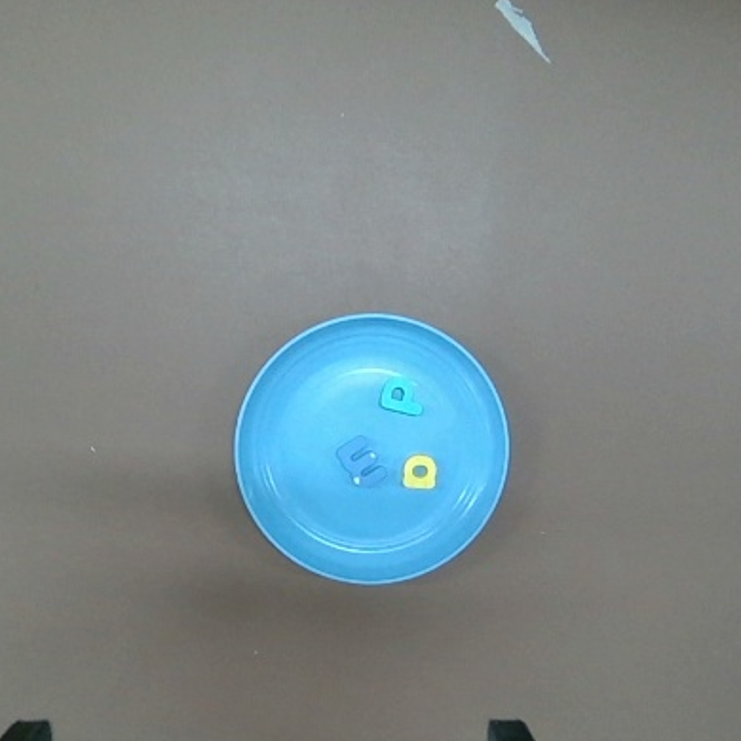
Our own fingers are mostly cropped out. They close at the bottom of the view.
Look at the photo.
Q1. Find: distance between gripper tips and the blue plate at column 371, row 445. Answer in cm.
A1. approx 39.6 cm

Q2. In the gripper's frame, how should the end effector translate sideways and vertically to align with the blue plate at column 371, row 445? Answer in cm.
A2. right: 4.8 cm; up: 3.8 cm

